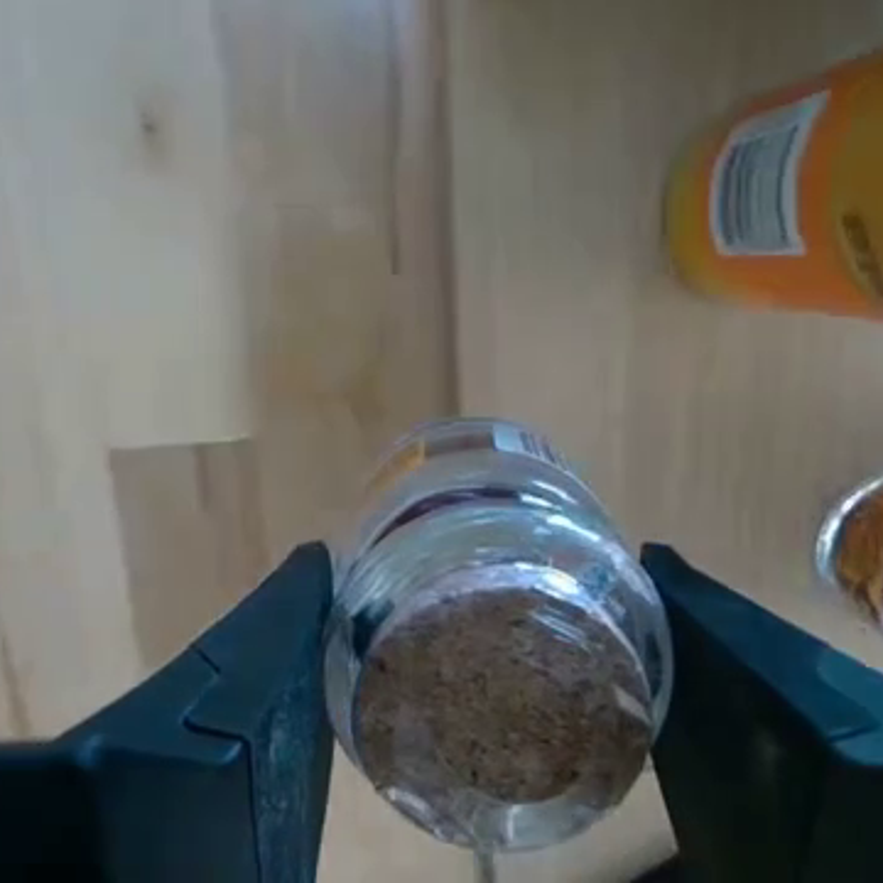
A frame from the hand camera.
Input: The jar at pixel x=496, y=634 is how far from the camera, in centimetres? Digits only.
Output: 7.7
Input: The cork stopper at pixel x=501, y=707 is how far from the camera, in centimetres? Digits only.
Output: 7.8
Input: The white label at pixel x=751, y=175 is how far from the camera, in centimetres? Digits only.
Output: 14.4
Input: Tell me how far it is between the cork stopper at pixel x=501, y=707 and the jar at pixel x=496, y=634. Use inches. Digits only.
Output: 0.3
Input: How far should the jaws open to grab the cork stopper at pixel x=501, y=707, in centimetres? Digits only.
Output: 2.9
